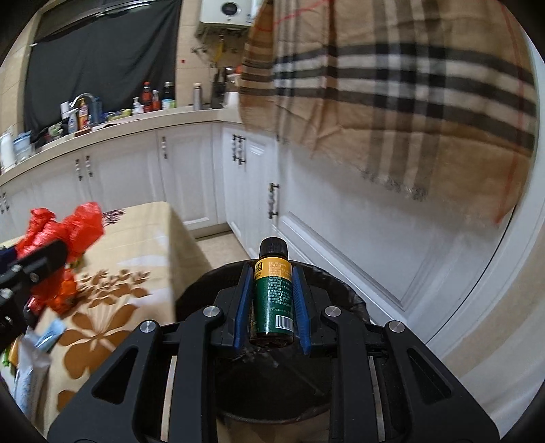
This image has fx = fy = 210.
Work out how far the spot at pixel (165, 205) is from the spot at pixel (272, 379).
A) 35.9cm
B) 25.4cm
-> A)
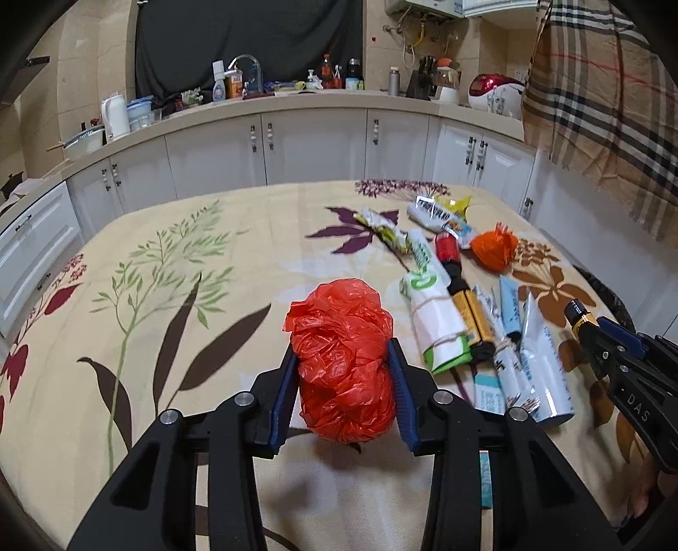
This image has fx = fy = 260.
Work out how far the spot at pixel (470, 381) is from the spot at pixel (234, 170).
A) 61.7cm
B) 18.6cm
C) 112.5cm
D) 33.8cm
-> C)
